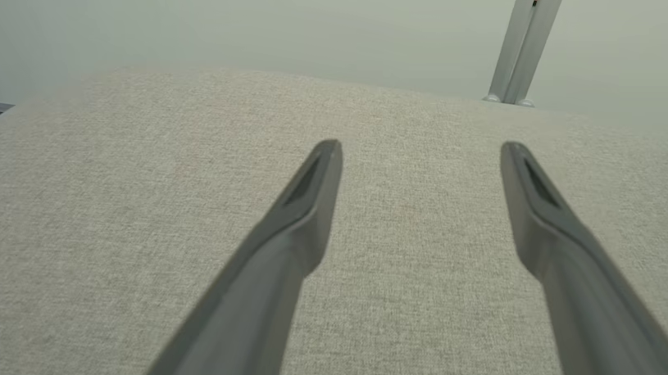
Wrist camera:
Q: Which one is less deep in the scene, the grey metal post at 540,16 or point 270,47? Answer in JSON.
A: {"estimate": "grey metal post at 540,16"}
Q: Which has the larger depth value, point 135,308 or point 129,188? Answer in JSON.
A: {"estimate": "point 129,188"}
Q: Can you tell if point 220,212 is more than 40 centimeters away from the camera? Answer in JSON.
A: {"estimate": false}
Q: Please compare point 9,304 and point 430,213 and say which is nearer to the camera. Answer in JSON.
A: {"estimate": "point 9,304"}
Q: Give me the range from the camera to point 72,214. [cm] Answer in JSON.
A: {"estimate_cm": 25.6}
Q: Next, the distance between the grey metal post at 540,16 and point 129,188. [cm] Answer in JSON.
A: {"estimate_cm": 63.6}
